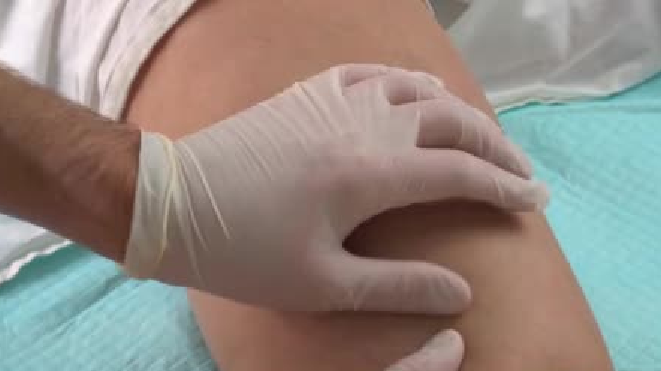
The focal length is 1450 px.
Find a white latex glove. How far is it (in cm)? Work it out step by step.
Location: (319, 193)
Endpoints: (130, 232), (519, 151)
Apparent size = sqrt((519 - 130)^2 + (232 - 151)^2) = 397 px
Actual size ≈ 18.5 cm
Depth = focal length * actual size / apparent size = 1450 * 18.5 / 397 = 67.6 cm
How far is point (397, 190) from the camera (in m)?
0.666
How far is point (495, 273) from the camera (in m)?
0.671
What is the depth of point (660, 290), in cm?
83.6
